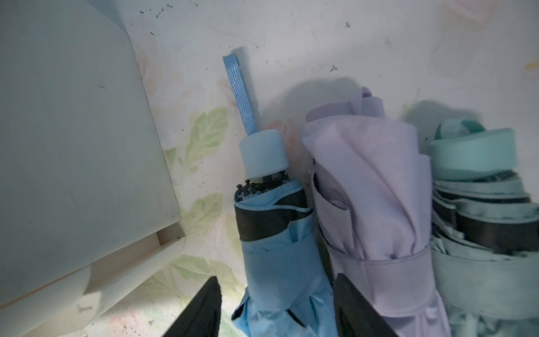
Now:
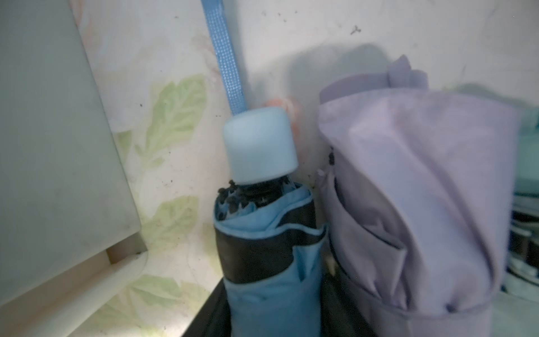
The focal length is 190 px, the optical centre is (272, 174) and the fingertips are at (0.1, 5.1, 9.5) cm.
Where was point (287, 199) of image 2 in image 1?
[282, 188]
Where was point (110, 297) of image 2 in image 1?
[157, 269]
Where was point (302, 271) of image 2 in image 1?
[295, 237]
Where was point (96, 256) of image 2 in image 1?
[150, 236]
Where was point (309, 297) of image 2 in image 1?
[300, 255]
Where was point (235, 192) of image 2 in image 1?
[249, 188]
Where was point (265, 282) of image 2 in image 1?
[267, 240]
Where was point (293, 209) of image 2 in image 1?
[288, 195]
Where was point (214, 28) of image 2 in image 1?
[232, 78]
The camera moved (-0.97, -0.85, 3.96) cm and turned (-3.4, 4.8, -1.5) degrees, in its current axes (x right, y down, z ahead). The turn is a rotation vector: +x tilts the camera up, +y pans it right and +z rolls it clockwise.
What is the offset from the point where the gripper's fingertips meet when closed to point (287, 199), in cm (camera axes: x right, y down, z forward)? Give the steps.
Match in image 1: (282, 188)
Lens distortion: small
Corrected for the turn = (282, 188) rotated by (3.4, -4.8, 1.5) degrees = (266, 177)
Disparity in y = 177 − 199 = -22 px
Pixels from centre = 177 − 174 = 3 px
Depth = (focal length × move down − pixels from centre × move ahead) / disparity = (190 × (-0.85) − 3 × 3.96) / (-22) = (-161.5 − 11.88) / (-22) = -173.38 / (-22) = 7.9 cm
Right of the camera = (x − centre x) × depth / focal length = (287 − 272) × 7.9 / 190 = 0.6 cm
Down from the camera = (y − centre y) × depth / focal length = (199 − 174) × 7.9 / 190 = 1.0 cm
Offset = (right, down, depth) − fingertips = (0.6, 1.0, 7.9) − (0.1, 5.1, 9.5) = (0.5, -4.1, -1.6) cm
Is that point where the fingertips would close? no
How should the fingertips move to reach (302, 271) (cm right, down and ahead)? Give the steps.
Match in image 1: (295, 237)
Lens distortion: small
Corrected for the turn = (295, 237) rotated by (3.4, -4.8, 1.5) degrees = (277, 225)
Disparity in y = 225 − 271 = -46 px
Pixels from centre = 225 − 174 = 51 px
Depth = (focal length × move down − pixels from centre × move ahead) / disparity = (190 × (-0.85) − 51 × 3.96) / (-46) = (-161.5 − 201.96) / (-46) = -363.46 / (-46) = 7.9 cm
Right of the camera ≈ 1.3 cm
Down from the camera ≈ 3.8 cm
Offset = (right, down, depth) − fingertips = (1.3, 3.8, 7.9) − (0.1, 5.1, 9.5) = (1.2, -1.3, -1.6) cm
Is that point where the fingertips would close? no
